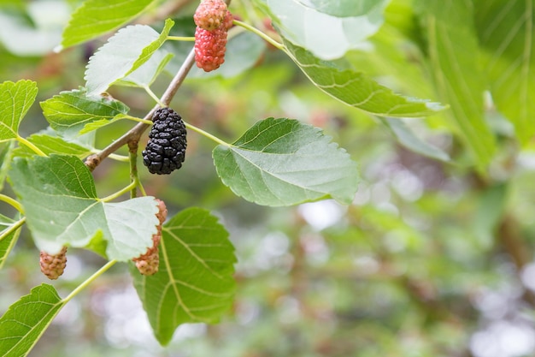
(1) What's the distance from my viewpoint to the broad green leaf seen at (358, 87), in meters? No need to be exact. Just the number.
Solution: 0.27
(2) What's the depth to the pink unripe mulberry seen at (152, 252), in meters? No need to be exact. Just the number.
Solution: 0.29
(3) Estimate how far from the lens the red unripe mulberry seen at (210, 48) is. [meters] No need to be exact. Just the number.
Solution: 0.29
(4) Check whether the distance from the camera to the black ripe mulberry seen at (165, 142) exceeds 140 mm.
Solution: yes
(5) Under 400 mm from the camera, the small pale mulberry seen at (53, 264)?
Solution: yes
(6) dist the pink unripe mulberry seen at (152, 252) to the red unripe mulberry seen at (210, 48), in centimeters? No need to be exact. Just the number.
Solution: 7
